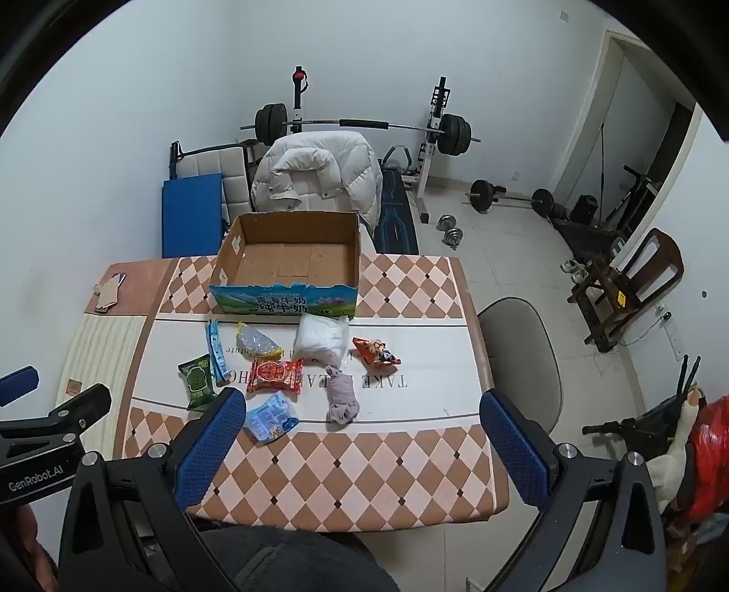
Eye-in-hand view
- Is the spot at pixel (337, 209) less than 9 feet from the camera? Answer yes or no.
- Yes
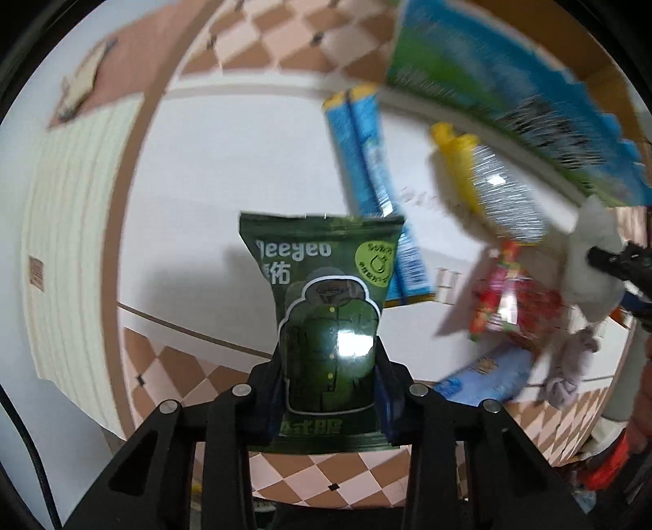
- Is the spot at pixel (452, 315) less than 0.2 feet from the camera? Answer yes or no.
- No
